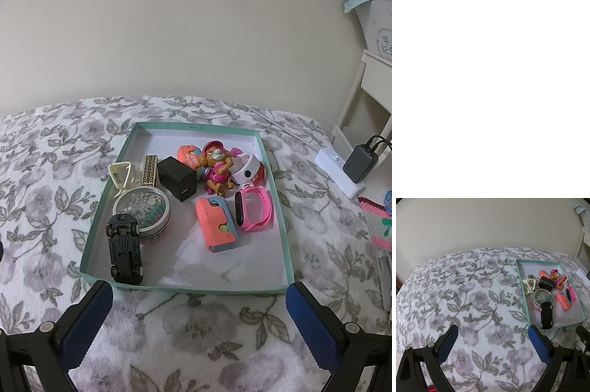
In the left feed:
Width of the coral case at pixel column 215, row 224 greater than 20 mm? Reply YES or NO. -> YES
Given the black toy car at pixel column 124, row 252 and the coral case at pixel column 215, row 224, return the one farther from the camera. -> The coral case
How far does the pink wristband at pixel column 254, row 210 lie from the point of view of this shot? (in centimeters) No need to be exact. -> Around 29 cm
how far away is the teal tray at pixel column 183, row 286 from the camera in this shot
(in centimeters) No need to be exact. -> Around 22 cm
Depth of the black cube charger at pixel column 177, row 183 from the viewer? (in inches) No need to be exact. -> Around 10 in
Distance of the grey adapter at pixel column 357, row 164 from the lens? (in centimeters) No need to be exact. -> Around 29 cm
